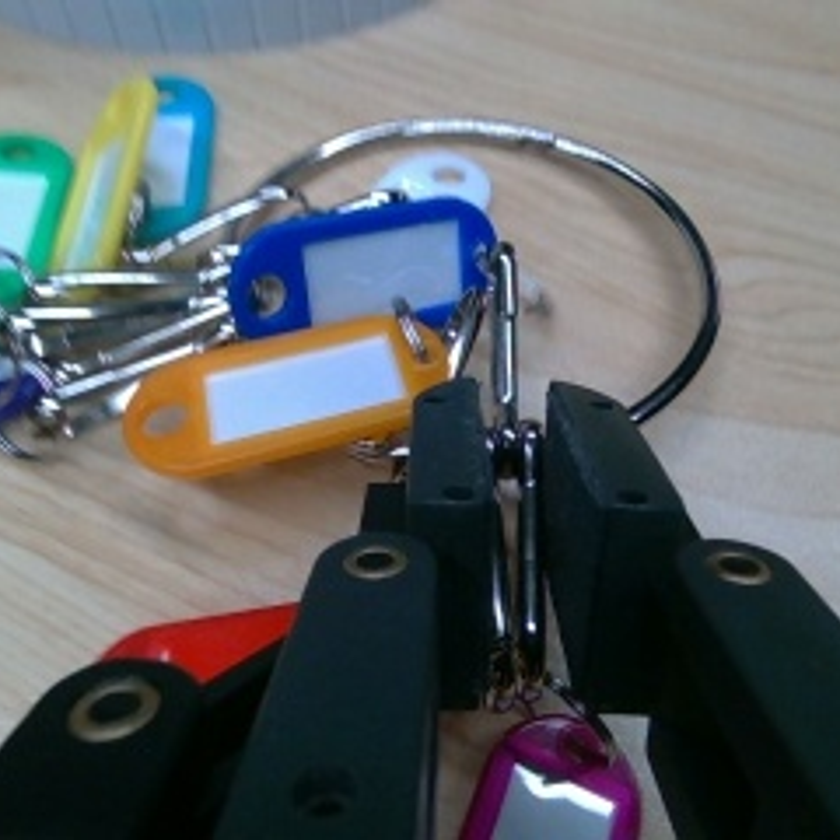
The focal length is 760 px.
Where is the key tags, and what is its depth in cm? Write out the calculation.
Location: (309, 341)
Edge pixels: (123, 433), (451, 359)
Span in pixels = sqrt((451 - 123)^2 + (433 - 359)^2) = 336 px
True span: about 5.0 cm
Depth = focal length * true span / span in pixels = 760 * 5.0 / 336 = 11.3 cm
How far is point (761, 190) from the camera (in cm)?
16.0
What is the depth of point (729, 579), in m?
0.070
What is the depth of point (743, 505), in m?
0.124
